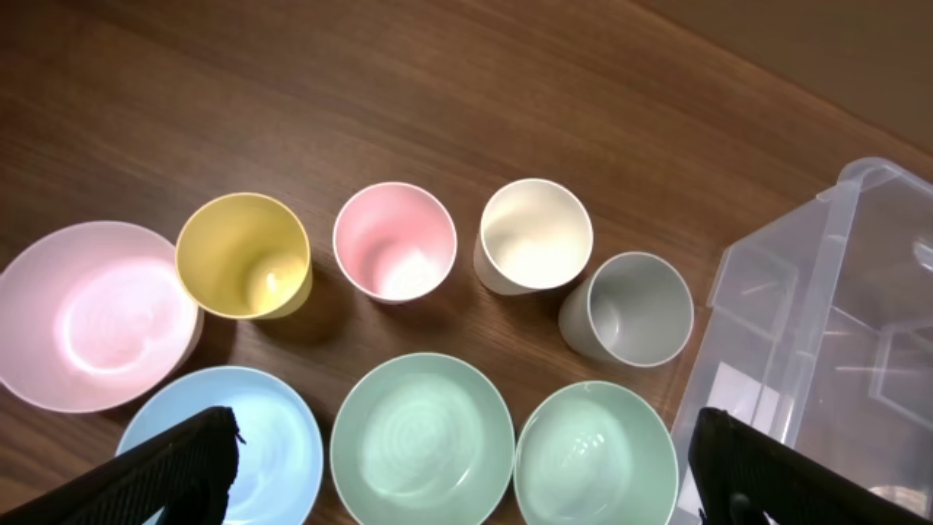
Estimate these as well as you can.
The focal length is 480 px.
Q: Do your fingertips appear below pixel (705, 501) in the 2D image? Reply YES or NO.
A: NO.
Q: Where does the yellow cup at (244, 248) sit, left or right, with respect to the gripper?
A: Left, I think.
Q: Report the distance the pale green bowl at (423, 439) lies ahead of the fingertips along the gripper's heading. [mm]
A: About 185 mm.
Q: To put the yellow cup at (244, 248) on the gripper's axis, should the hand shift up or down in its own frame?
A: For pointing at the yellow cup at (244, 248), the required vertical shift in the gripper's own frame is down.
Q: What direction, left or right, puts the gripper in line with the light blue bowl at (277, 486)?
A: Looks like left.
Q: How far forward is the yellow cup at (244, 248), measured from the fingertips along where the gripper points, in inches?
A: Something like 9.4 in.
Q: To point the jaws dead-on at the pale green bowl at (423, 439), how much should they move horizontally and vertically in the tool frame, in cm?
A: Move 3.2 cm to the left and 19.7 cm down.
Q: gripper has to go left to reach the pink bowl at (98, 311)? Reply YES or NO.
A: YES
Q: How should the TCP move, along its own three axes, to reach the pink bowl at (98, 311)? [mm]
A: Measured from the fingertips in the gripper frame, the pink bowl at (98, 311) lies 262 mm to the left, 104 mm down and 213 mm forward.
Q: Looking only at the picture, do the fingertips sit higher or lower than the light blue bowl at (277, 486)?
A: In the picture, the fingertips appear higher than the light blue bowl at (277, 486).
